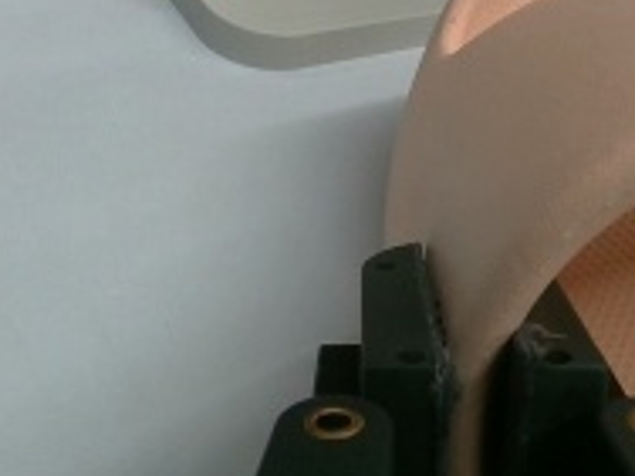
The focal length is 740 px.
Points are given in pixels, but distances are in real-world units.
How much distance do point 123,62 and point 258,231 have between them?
6.9cm

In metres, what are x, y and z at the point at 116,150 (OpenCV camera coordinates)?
(-0.049, -0.022, 0.187)

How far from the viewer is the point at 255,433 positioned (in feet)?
0.47

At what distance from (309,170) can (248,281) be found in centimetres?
4.2

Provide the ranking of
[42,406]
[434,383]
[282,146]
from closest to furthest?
[434,383] < [42,406] < [282,146]

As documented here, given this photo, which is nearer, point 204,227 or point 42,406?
point 42,406

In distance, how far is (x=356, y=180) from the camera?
0.20 meters

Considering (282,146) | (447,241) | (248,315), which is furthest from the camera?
(282,146)

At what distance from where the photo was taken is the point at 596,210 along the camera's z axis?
0.07 metres

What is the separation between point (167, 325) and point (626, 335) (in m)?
0.11

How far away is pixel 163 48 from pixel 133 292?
8.7 cm

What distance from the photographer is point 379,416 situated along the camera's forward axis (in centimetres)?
7.0

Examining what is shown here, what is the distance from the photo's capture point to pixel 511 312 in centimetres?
8.1

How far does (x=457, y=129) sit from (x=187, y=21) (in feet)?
0.47

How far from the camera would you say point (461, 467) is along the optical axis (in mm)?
83

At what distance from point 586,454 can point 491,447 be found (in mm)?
14

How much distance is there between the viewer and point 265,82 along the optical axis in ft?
0.71

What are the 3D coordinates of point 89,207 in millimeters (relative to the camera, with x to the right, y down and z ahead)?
(-52, -7, 174)

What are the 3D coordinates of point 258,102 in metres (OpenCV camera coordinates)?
(-0.016, -0.038, 0.210)

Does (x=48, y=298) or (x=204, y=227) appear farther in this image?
(x=204, y=227)

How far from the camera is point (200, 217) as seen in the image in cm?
17.8

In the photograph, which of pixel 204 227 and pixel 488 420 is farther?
pixel 204 227

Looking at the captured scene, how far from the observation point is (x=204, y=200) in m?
0.18
